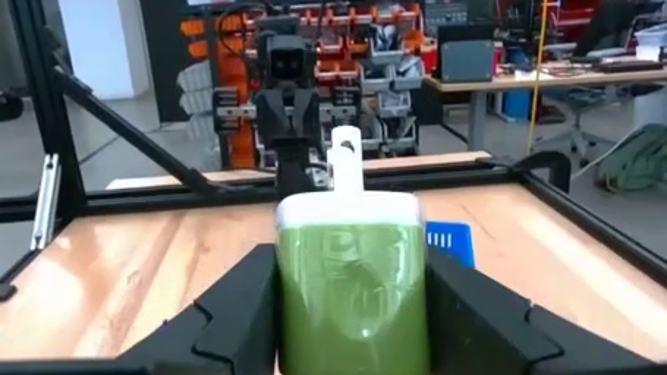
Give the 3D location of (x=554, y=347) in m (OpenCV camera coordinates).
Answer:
(0.028, 0.021, 0.063)

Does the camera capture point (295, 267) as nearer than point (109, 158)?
Yes

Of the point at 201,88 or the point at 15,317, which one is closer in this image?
the point at 15,317

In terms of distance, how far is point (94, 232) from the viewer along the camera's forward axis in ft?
2.208

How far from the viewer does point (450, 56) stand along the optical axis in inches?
85.81

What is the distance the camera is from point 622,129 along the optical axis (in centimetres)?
335.1

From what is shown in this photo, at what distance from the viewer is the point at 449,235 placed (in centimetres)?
51.9

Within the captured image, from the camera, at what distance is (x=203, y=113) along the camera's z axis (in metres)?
2.788

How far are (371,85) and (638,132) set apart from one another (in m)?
1.501

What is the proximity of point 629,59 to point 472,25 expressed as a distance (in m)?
0.928

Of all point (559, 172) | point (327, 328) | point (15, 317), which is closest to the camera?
point (327, 328)

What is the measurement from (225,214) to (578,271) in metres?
0.466

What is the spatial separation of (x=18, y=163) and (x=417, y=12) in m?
2.907

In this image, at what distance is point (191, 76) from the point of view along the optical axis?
2709 mm

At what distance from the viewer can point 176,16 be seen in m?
3.479

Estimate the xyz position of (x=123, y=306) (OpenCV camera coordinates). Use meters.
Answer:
(-0.224, 0.127, 0.490)

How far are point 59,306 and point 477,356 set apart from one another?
1.765 ft

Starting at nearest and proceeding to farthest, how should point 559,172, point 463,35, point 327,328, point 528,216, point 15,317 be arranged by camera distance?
point 327,328
point 15,317
point 528,216
point 559,172
point 463,35

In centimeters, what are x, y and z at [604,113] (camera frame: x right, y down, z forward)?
(191.7, -52.7, 350.1)

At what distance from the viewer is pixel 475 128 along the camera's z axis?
2588 mm

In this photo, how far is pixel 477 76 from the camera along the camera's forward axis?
220.5cm

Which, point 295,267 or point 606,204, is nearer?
point 295,267

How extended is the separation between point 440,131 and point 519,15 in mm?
1136
